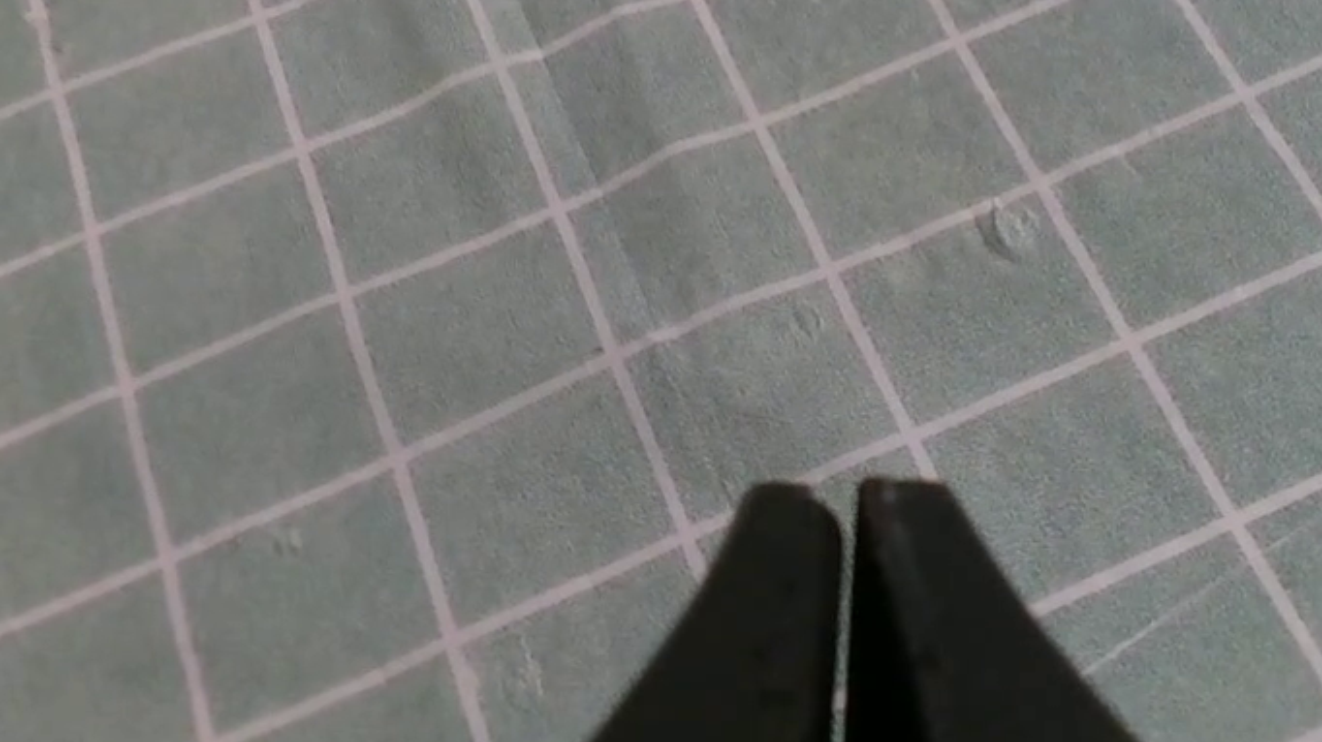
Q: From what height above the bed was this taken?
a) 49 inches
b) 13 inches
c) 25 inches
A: b
